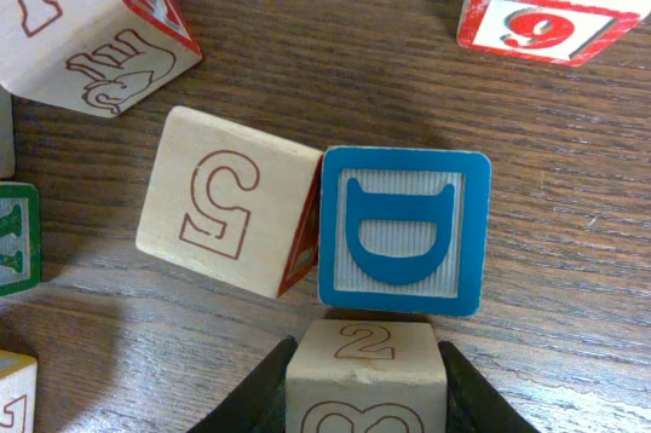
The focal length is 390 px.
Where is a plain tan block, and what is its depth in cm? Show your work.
Position in the image: (366, 370)
Edges: (286, 377), (445, 377)
Span in the image = 445 - 286 = 159 px
Real span ≈ 3.0 cm
Depth = focal length * real span / span in the image = 390 * 3.0 / 159 = 7.4 cm
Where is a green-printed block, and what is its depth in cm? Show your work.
Position in the image: (11, 261)
Edges: (10, 183), (10, 293)
Span in the image = 293 - 183 = 110 px
Real span ≈ 2.9 cm
Depth = focal length * real span / span in the image = 390 * 2.9 / 110 = 10.3 cm
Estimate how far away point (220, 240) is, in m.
0.074
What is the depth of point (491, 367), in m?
0.102
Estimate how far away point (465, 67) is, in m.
0.097
